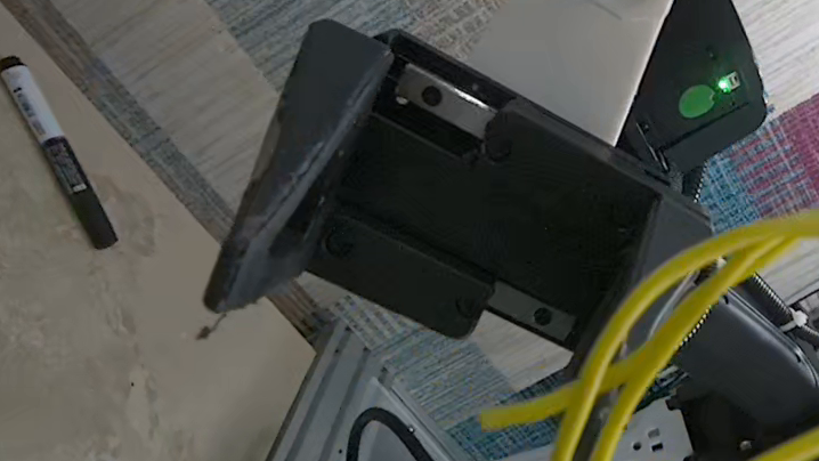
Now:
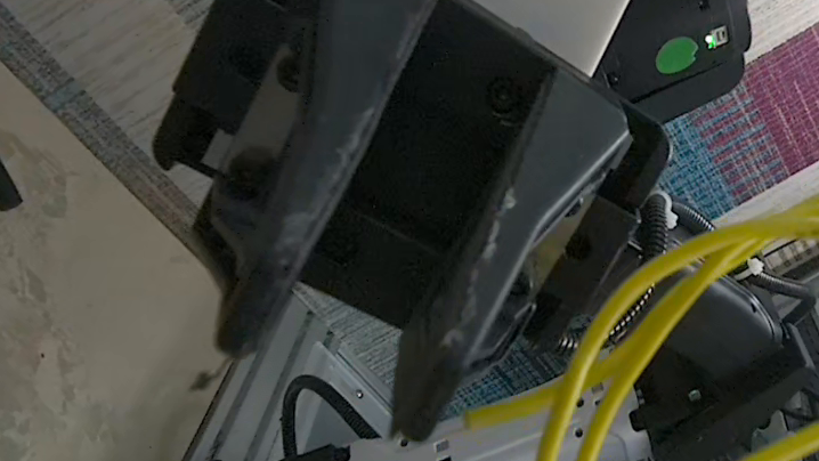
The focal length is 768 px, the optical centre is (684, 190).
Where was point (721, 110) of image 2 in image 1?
[760, 154]
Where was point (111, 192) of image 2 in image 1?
[190, 232]
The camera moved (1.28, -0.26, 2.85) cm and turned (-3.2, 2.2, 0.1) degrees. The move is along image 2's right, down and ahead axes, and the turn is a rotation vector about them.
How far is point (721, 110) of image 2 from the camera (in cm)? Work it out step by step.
In image 1: (760, 154)
Lens distortion: small
Corrected for the turn = (760, 154) rotated by (3.2, -2.2, -0.1) degrees = (730, 111)
Disparity in x = 730 - 721 = 9 px, too small to triangulate
Depth ≈ 75.7 cm
